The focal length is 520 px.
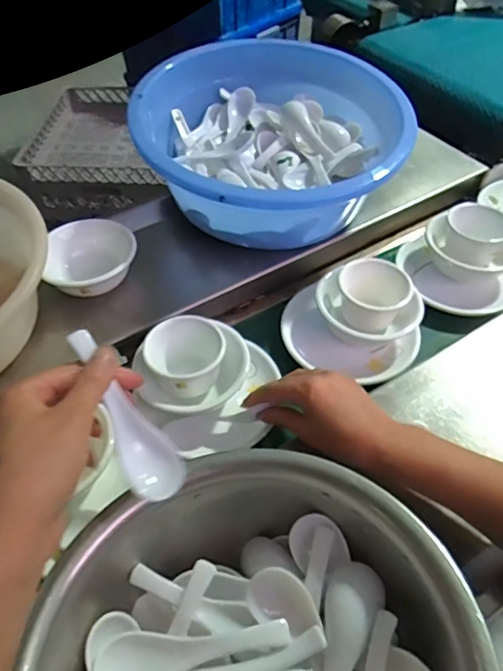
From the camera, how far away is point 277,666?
1.053ft

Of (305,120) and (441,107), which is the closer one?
(305,120)

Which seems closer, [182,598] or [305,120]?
[182,598]

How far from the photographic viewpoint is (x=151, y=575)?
1.148 feet

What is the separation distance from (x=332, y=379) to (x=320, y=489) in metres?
0.105

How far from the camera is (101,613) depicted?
13.42 inches

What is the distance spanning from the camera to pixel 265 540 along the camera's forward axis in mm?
381

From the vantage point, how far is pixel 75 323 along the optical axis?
578 millimetres

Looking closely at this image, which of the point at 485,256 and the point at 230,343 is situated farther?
the point at 485,256

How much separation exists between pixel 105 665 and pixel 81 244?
0.420 meters

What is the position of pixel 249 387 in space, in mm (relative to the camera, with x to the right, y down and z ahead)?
(-2, 54, 535)

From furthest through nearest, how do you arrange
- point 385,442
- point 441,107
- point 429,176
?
point 441,107 > point 429,176 > point 385,442

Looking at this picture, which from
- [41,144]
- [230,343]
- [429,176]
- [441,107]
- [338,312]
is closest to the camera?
[230,343]

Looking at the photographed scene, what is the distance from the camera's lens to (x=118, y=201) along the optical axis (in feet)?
4.901

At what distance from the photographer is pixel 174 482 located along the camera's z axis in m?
0.340

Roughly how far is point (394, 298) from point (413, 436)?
20.6cm

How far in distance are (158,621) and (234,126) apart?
0.592 metres

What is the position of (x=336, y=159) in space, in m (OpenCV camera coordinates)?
(0.102, -0.212, 0.623)

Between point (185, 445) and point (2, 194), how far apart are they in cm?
31.2

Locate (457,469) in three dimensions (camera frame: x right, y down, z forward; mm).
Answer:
(150, 97, 375)

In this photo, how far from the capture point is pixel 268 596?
1.087ft

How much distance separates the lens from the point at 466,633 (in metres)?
0.279

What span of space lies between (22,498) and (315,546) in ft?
0.654
